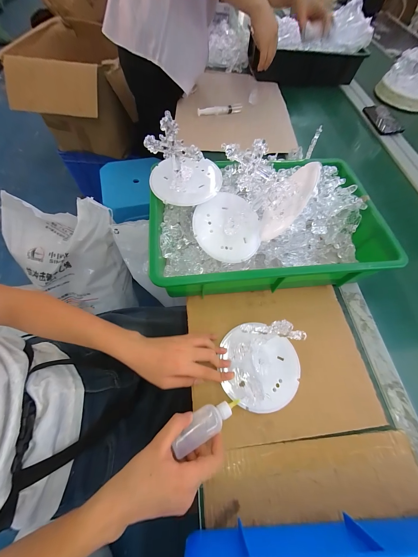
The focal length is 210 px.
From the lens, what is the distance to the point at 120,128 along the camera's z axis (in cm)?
99.9

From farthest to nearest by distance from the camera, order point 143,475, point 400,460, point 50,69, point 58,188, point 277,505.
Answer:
point 58,188
point 50,69
point 400,460
point 277,505
point 143,475

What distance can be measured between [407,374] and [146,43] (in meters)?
1.953

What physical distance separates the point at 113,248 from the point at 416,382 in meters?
1.791

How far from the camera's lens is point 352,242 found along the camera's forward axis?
42.4 cm

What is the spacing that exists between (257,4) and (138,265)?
769mm

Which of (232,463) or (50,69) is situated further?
(50,69)

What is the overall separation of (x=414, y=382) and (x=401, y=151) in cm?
130.1

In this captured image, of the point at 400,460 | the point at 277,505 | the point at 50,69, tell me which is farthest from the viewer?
the point at 50,69

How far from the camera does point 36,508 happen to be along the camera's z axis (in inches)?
11.49

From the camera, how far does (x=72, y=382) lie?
13.47 inches

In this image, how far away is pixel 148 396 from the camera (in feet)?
1.347

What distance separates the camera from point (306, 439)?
0.299 m

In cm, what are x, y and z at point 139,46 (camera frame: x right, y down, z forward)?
(-19.6, -65.7, 59.0)

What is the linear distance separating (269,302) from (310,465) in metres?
0.238

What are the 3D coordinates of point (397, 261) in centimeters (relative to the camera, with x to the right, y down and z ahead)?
(30.1, -2.7, 33.3)

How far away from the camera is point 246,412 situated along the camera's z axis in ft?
1.025

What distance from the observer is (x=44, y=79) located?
0.849 m

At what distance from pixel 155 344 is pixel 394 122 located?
124.6 cm

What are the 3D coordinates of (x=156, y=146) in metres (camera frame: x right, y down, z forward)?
(-0.076, -0.193, 0.303)

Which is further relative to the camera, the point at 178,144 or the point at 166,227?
the point at 166,227

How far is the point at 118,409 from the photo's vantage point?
383mm

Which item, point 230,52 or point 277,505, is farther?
point 230,52
